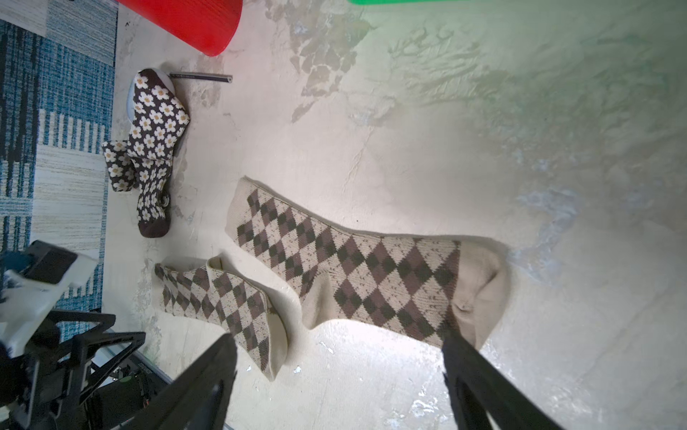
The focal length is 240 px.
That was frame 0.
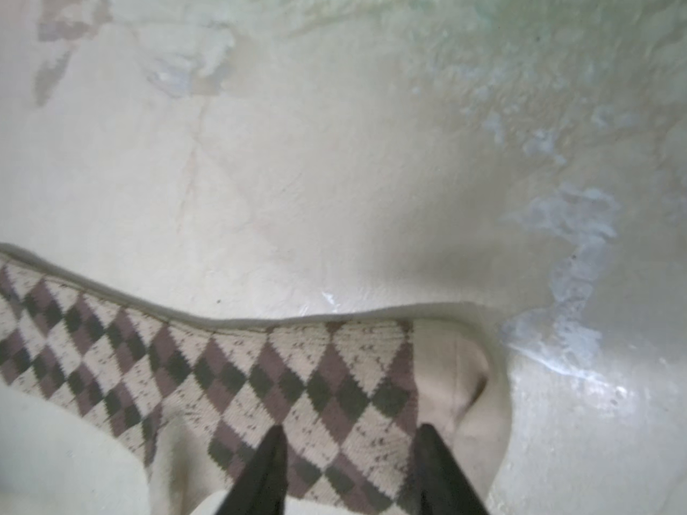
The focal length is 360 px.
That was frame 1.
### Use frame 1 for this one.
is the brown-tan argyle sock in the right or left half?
left

